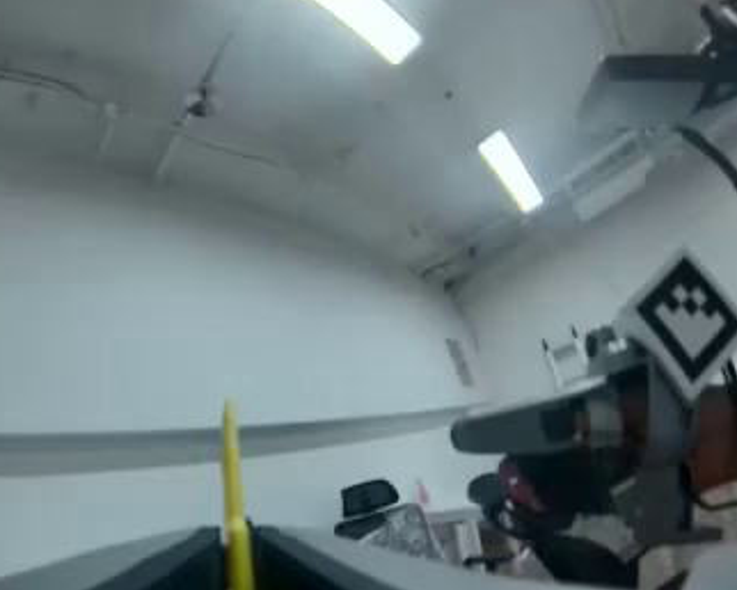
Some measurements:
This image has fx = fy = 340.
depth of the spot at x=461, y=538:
245.8 centimetres
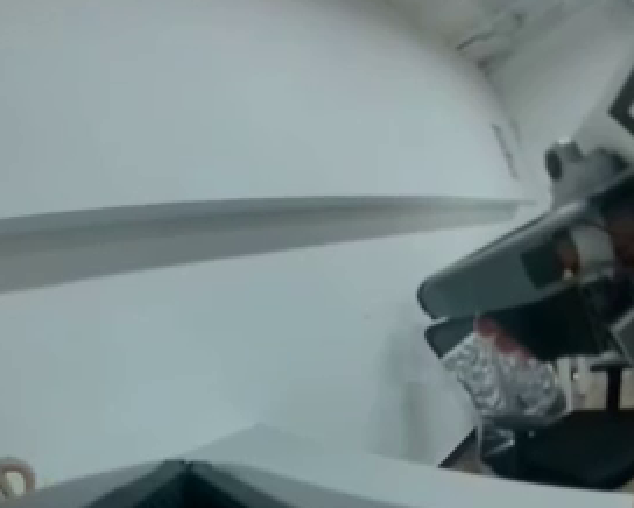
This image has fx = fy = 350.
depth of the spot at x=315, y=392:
123.7 centimetres
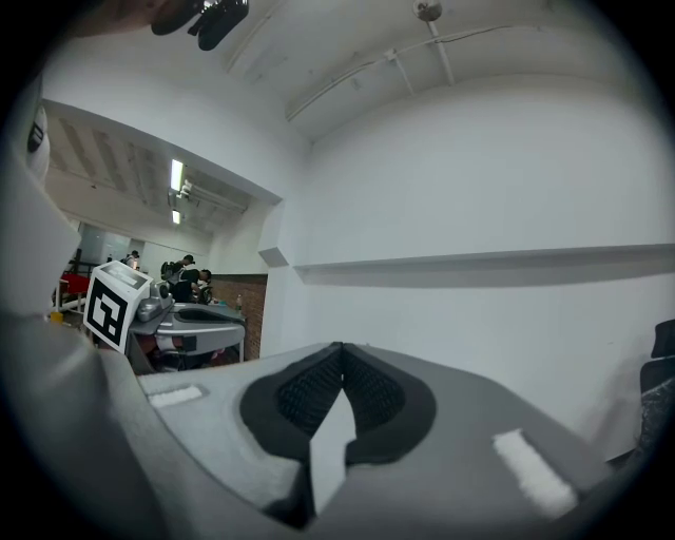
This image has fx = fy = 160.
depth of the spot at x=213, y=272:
350.5 centimetres
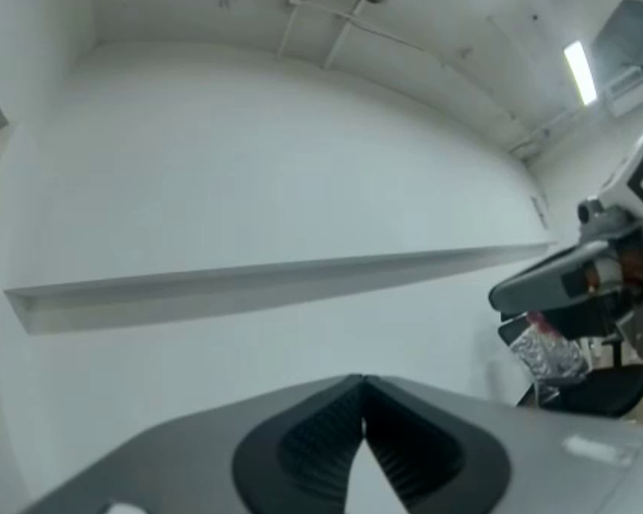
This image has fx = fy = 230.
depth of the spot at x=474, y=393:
112.2 centimetres
